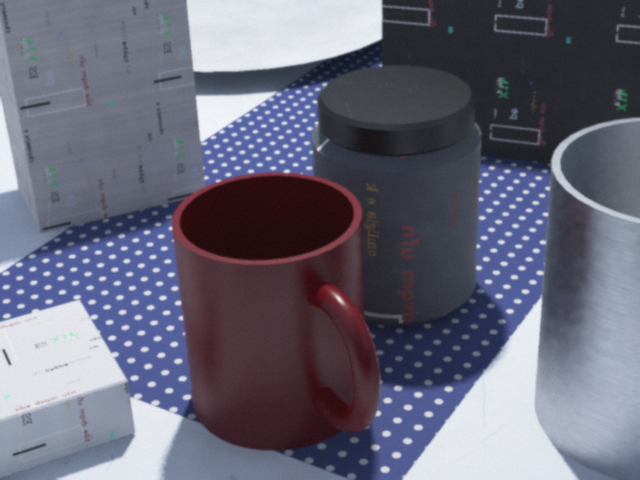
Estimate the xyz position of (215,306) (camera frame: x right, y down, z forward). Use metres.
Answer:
(-0.039, 0.025, 0.424)

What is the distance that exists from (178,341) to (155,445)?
0.237 feet

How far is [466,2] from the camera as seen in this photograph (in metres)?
0.633

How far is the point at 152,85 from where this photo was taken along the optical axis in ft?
1.972

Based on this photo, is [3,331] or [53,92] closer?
[3,331]

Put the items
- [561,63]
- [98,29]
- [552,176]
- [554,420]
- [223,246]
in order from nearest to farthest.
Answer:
[552,176], [554,420], [223,246], [98,29], [561,63]

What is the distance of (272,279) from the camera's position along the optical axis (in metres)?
0.412

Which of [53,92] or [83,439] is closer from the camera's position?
[83,439]

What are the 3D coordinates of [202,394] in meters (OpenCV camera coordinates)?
(-0.048, 0.062, 0.457)

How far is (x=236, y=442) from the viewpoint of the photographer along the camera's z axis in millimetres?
455

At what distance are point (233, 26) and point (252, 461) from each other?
19.79 inches

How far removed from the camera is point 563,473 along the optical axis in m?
0.435

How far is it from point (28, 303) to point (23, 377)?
0.343 ft

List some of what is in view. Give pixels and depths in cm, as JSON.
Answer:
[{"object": "jar", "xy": [406, 184], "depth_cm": 48.1}]

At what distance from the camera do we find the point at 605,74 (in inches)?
24.61

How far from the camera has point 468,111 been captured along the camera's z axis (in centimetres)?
48.6

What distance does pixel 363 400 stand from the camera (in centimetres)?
40.7

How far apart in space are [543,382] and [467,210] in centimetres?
9.2
